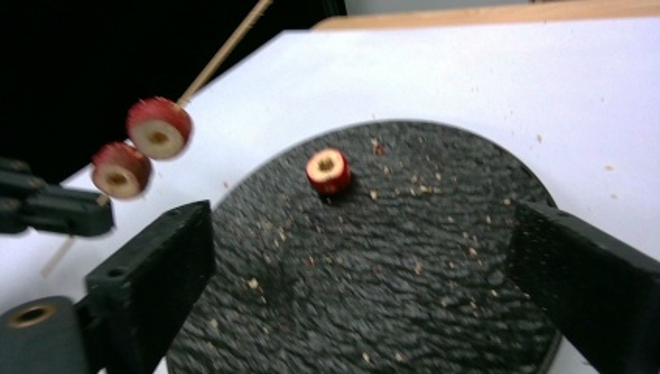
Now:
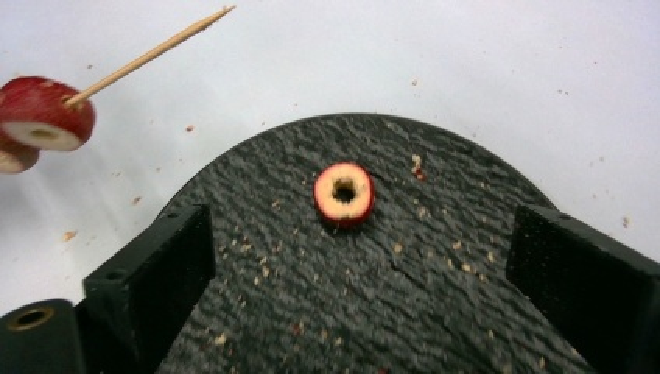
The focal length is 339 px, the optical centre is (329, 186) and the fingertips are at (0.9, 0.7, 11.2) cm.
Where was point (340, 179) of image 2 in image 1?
[321, 159]
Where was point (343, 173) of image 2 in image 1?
[324, 155]
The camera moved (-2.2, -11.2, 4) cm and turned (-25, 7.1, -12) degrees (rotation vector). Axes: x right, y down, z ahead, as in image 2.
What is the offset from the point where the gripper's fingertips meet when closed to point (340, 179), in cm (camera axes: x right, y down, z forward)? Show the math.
Match in image 1: (321, 159)
Lens distortion: small
Without the rotation = (321, 159) rotated by (25, -7.1, 12) degrees = (298, -13)
Parallax in y = -13 − 179 = -192 px
Pixels from centre = -13 − 186 = -199 px
Depth = (focal length × move down − pixels from centre × move ahead) ÷ parallax = (339 × (-11.2) − (-199) × 4) ÷ (-192) = (-3796.8 − (-796)) ÷ (-192) = -3000.8 ÷ (-192) = 15.6 cm
Right of the camera = (x − centre x) × depth ÷ focal length = (340 − 329) × 15.6 ÷ 339 = 0.5 cm
Down from the camera = (y − centre y) × depth ÷ focal length = (179 − 186) × 15.6 ÷ 339 = -0.3 cm
From the fingertips = (right, down, depth) − fingertips = (0.5, -0.3, 15.6) − (0.9, 0.7, 11.2) = (-0.4, -1.0, 4.4) cm
If I closed now, would that point be between the fingertips? no
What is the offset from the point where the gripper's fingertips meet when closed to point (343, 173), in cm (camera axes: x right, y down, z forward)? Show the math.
Match in image 1: (324, 155)
Lens distortion: small
Without the rotation = (324, 155) rotated by (25, -7.1, 12) degrees = (302, -17)
Parallax in y = -17 − 173 = -190 px
Pixels from centre = -17 − 186 = -203 px
Depth = (focal length × move down − pixels from centre × move ahead) ÷ parallax = (339 × (-11.2) − (-203) × 4) ÷ (-190) = (-3796.8 − (-812)) ÷ (-190) = -2984.8 ÷ (-190) = 15.7 cm
Right of the camera = (x − centre x) × depth ÷ focal length = (343 − 329) × 15.7 ÷ 339 = 0.6 cm
Down from the camera = (y − centre y) × depth ÷ focal length = (173 − 186) × 15.7 ÷ 339 = -0.6 cm
From the fingertips = (right, down, depth) − fingertips = (0.6, -0.6, 15.7) − (0.9, 0.7, 11.2) = (-0.3, -1.3, 4.5) cm
If I closed now, would that point be between the fingertips? no
